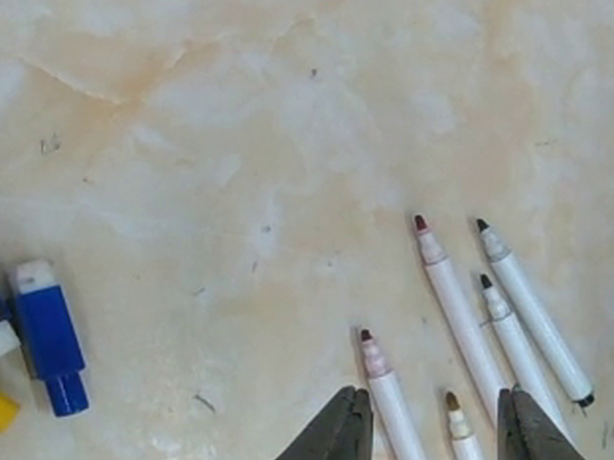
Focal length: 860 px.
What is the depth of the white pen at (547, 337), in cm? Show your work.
True size ≈ 8.6 cm
Opposite edges: (477, 221), (590, 406)
Size in the image = √((590 − 477)² + (406 − 221)²) = 217 px
Distance from the camera = focal length × true size / size in the image = 860 × 8.6 / 217 = 34.1 cm
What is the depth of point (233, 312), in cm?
25.6
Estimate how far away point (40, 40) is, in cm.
22.7
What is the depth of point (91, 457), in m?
0.230
